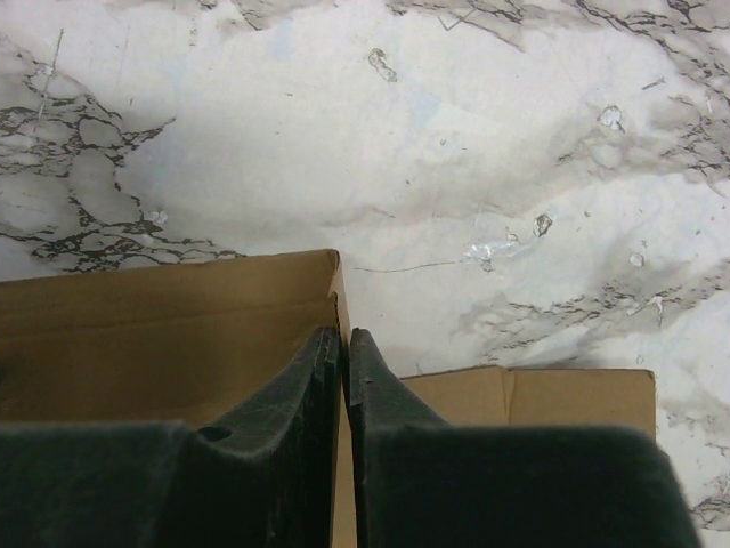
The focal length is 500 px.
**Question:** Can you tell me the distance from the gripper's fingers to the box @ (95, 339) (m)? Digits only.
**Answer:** 0.081

